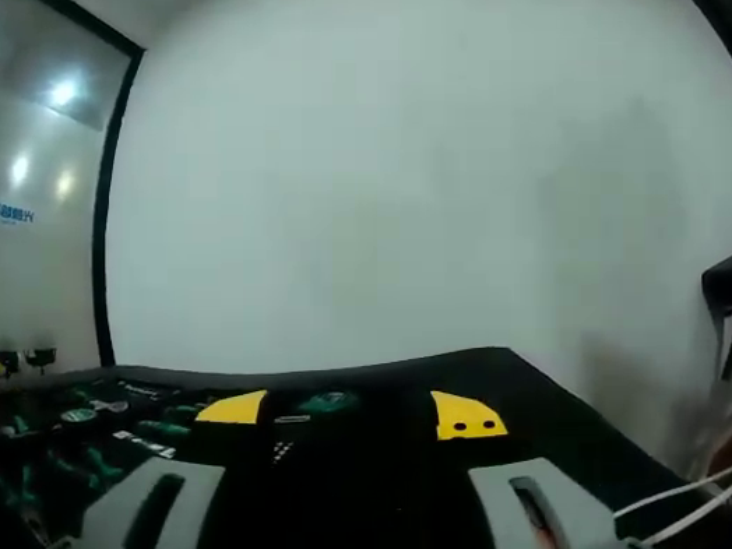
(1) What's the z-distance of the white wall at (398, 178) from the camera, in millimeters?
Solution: 586 mm
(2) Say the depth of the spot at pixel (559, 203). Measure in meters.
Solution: 0.504 m
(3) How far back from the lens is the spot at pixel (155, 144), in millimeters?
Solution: 775 mm
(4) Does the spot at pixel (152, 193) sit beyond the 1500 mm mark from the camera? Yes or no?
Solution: no
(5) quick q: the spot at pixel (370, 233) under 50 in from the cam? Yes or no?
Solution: yes
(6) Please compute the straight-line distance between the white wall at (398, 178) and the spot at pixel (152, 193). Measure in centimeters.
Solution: 78.6 cm
